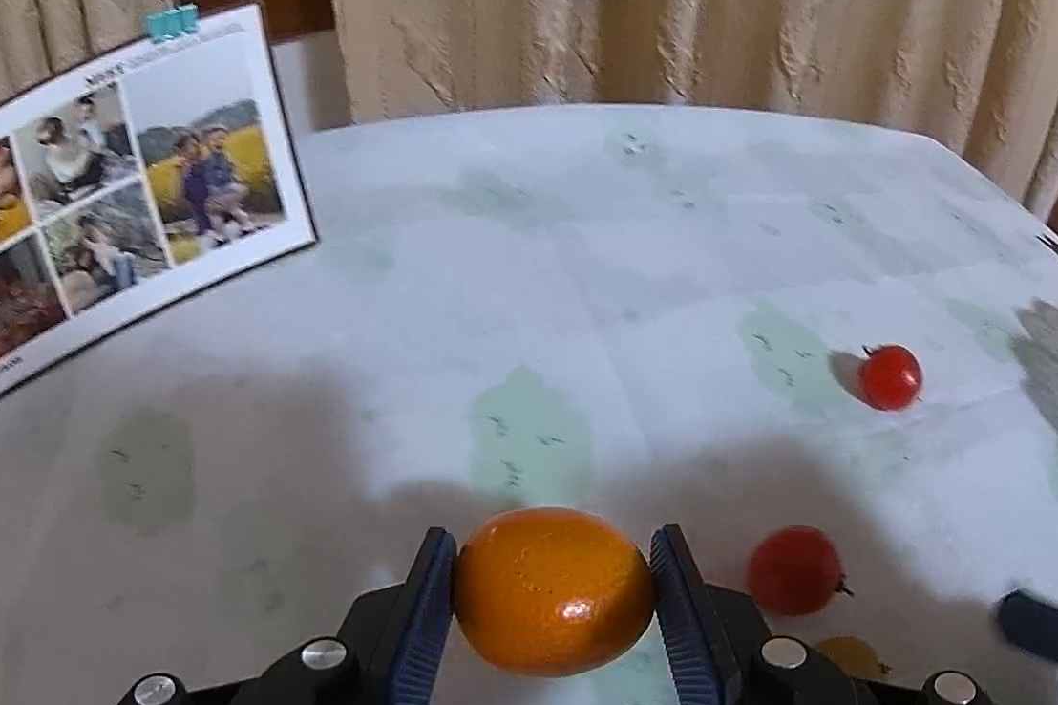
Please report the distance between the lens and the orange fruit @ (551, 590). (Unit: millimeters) about 103mm
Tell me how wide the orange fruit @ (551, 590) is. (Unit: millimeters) about 39mm
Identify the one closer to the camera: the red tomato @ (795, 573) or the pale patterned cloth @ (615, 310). the red tomato
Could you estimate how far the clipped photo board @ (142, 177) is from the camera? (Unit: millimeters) about 228mm
